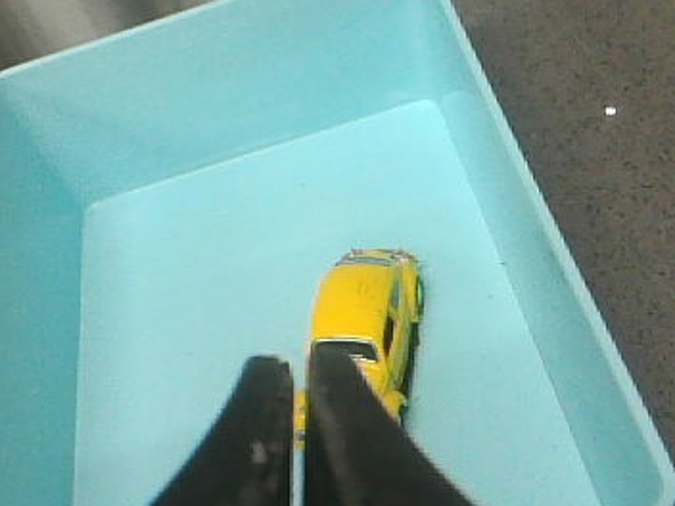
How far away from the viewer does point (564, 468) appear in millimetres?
391

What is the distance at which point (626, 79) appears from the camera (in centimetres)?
53.7

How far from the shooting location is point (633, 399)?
0.957 feet

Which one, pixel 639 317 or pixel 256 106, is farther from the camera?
pixel 256 106

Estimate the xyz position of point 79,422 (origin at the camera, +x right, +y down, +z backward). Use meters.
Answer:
(-0.125, 0.082, -0.460)

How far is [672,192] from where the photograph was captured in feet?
1.567

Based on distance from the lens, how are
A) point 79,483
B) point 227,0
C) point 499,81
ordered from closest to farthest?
1. point 79,483
2. point 227,0
3. point 499,81

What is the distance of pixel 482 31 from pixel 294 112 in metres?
0.140

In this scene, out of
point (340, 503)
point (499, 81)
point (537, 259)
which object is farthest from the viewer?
point (499, 81)

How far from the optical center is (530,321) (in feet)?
1.398

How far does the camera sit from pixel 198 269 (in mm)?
506

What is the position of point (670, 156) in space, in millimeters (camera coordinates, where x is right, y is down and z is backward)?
(170, -50, -494)

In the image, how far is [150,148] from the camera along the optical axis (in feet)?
1.761

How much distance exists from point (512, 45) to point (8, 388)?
35.4 cm

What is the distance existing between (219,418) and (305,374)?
0.051 feet

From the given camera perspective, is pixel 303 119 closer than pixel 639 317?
No

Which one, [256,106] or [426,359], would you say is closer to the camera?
[426,359]

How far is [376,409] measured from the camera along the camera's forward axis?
0.097 meters

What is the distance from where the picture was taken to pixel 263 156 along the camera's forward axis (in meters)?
0.552

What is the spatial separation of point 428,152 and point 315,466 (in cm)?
44.1

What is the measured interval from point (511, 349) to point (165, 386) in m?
0.166

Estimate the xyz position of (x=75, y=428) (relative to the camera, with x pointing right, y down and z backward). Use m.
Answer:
(-0.127, 0.085, -0.458)

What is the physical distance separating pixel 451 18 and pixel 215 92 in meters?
0.150
